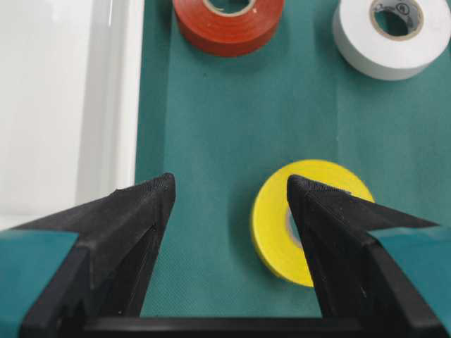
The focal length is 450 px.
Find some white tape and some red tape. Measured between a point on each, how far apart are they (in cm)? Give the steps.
White tape: pixel (384, 56), depth ≈ 28.5 cm
Red tape: pixel (226, 35), depth ≈ 28.7 cm
Offset across the image ≈ 10.2 cm
Depth offset = 28.7 - 28.5 = 0.2 cm
Straight-line distance = √(offset across the image² + depth offset²) = √(10.2² + 0.2²) = 10.2 cm
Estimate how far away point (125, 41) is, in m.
0.258
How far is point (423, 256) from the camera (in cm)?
8.9
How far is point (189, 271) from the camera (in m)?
0.267
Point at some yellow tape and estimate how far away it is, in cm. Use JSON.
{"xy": [277, 249], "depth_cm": 25.5}
